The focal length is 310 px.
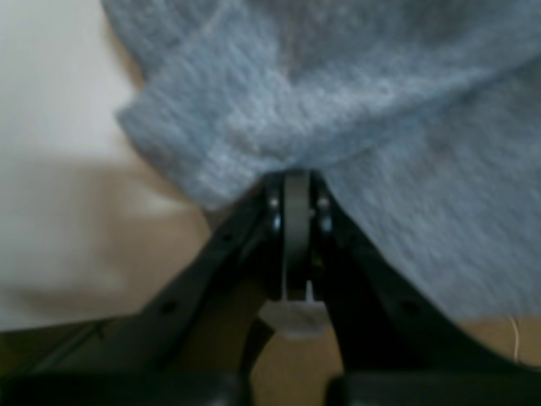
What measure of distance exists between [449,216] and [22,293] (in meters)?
0.260

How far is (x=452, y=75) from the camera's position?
4.12 inches

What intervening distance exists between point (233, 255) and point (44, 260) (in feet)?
0.559

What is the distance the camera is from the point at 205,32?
0.116 m

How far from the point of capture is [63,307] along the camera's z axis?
204 mm

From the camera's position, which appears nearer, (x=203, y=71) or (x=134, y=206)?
(x=203, y=71)

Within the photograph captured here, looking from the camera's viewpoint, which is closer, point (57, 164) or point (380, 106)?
point (380, 106)

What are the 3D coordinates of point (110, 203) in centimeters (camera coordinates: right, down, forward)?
(-8.3, 0.0, 16.6)

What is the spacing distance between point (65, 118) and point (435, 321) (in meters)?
0.176

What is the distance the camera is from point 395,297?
6.3 centimetres

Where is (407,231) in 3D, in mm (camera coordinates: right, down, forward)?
(59, 12, 127)

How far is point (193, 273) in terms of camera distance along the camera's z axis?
0.247ft

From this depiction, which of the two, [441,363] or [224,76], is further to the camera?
[224,76]

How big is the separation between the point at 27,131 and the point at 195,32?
10.8 centimetres

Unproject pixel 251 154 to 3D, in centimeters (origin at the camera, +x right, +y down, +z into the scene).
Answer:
(-0.7, -1.9, 12.1)

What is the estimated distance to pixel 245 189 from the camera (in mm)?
126

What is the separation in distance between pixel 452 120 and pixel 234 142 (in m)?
0.087

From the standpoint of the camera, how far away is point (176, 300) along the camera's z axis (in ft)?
0.221

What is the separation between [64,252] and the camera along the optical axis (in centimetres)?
18.7

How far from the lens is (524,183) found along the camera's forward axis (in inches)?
4.48

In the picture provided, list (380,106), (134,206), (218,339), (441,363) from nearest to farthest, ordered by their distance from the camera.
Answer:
(441,363), (218,339), (380,106), (134,206)

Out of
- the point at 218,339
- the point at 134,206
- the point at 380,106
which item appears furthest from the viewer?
the point at 134,206
